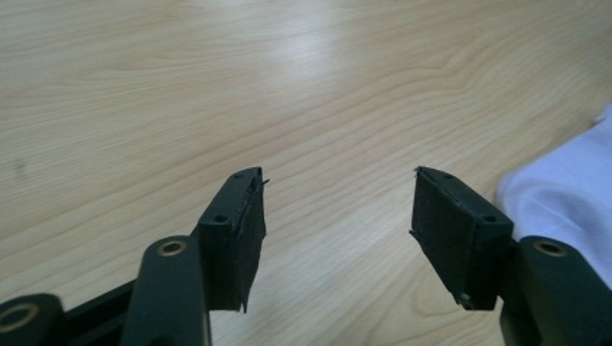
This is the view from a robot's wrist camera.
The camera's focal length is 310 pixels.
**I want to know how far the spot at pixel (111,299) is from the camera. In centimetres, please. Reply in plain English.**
Relative to the camera, the spot at pixel (111,299) sits at a depth of 6.3 cm.

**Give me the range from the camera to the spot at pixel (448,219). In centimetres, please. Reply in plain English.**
The z-distance from the camera to the spot at pixel (448,219) is 8.2 cm.

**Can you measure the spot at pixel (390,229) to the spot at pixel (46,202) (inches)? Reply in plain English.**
The real-world distance between the spot at pixel (390,229) and the spot at pixel (46,202) is approximately 7.1 in.

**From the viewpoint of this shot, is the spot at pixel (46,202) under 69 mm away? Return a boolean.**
false

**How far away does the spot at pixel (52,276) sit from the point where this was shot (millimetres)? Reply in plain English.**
Measured from the camera, the spot at pixel (52,276) is 142 mm away.

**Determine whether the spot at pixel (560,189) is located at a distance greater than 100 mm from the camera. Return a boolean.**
true

